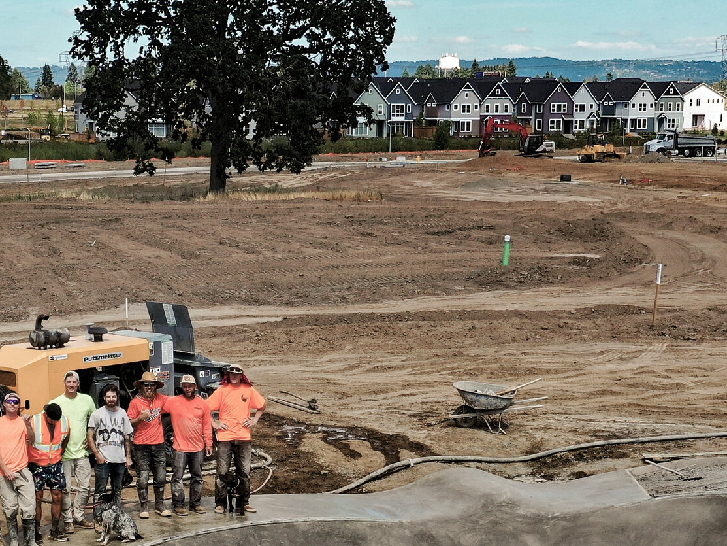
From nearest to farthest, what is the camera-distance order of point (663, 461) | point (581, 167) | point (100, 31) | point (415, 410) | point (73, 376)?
point (73, 376)
point (663, 461)
point (415, 410)
point (100, 31)
point (581, 167)

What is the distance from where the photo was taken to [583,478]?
1964cm

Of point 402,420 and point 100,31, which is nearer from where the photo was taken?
point 402,420

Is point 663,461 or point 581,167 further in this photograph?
point 581,167

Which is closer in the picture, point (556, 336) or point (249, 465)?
point (249, 465)

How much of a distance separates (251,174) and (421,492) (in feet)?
189

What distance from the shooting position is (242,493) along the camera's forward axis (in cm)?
1591

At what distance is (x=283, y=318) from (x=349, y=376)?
6.41 metres

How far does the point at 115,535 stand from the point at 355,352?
14641mm

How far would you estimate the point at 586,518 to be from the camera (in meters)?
17.6

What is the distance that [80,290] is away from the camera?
113 feet

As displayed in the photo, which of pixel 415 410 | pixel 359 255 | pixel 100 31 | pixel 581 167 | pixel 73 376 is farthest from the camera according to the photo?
pixel 581 167

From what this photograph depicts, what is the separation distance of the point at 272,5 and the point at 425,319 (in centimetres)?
2888

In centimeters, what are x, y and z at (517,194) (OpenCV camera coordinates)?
(755, -382, 6062)

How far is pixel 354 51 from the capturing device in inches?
2351

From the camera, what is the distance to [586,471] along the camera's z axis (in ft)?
66.4

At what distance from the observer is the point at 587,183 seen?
67019mm

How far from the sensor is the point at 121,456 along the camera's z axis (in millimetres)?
15179

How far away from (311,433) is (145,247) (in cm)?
2054

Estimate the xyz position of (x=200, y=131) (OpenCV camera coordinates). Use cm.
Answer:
(-819, -708, 5999)

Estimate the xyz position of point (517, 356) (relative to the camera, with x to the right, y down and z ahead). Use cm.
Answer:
(370, 203, 2931)

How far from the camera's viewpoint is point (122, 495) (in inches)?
659

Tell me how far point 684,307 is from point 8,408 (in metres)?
24.8
